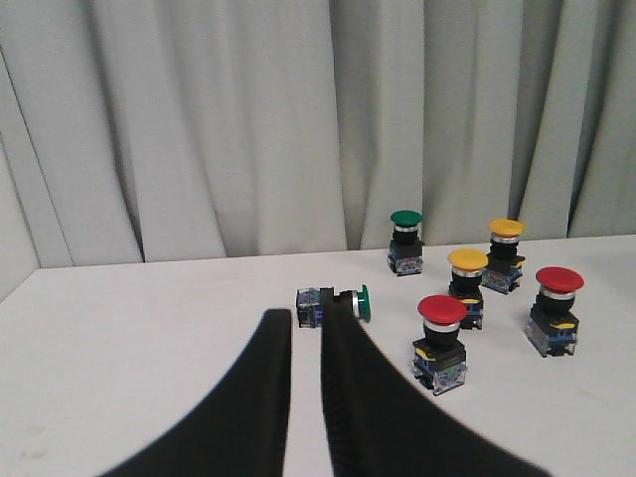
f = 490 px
the red-capped button seen at [440, 308] measured width: 38 millimeters
farthest of the yellow-capped button seen at [464, 258] and the red-capped button seen at [440, 308]: the yellow-capped button
